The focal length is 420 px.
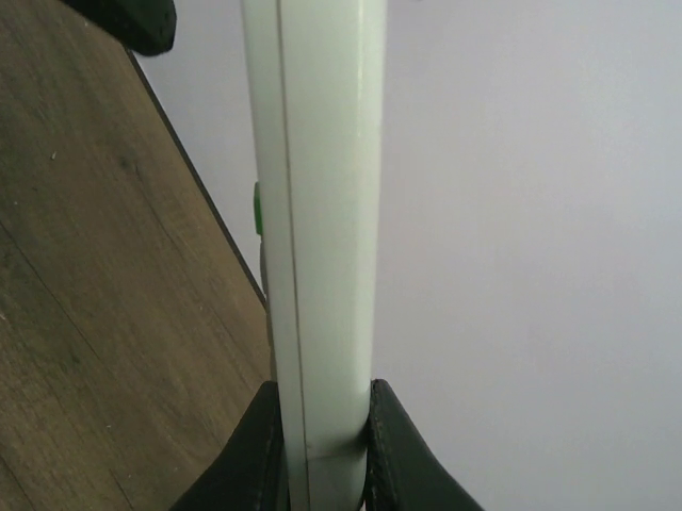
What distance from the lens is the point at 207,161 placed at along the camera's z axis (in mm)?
515

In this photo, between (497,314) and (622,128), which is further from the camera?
(497,314)

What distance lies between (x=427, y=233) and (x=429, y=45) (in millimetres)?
200

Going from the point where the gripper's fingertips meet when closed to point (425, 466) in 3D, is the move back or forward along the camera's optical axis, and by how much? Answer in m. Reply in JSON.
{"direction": "back", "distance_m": 0.034}

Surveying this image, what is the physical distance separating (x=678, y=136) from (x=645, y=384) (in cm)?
27.8

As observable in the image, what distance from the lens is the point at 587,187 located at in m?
0.430

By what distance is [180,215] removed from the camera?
1.414 ft

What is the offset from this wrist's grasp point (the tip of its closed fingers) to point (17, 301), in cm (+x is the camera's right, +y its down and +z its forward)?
(-20.1, -0.6, 16.0)

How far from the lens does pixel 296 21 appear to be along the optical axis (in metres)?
0.048

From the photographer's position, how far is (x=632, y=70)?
0.393 metres

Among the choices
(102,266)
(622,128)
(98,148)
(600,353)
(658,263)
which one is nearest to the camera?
(102,266)

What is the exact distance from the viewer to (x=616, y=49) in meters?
0.391

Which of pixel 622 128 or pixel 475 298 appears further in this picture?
pixel 475 298

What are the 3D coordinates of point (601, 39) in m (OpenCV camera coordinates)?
(0.249, -0.205, 0.391)

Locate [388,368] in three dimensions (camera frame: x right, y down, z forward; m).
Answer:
(0.065, 0.149, 0.547)

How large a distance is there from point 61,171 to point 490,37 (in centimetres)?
40.7

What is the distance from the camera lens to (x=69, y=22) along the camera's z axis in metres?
0.391

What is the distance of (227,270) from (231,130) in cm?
17.0

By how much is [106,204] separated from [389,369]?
382 millimetres

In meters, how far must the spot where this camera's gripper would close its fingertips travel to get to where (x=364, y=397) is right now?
0.023

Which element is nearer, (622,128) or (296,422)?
(296,422)

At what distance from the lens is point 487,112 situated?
431 mm

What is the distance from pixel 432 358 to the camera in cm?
52.9

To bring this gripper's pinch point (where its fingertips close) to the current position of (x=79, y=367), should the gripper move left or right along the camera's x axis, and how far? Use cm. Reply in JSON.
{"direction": "left", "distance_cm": 17.5}

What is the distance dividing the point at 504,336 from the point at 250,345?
0.981 feet

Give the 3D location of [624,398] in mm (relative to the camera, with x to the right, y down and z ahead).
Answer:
(340, 170, 489)

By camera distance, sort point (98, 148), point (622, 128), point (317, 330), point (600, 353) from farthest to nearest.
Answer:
point (600, 353)
point (622, 128)
point (98, 148)
point (317, 330)
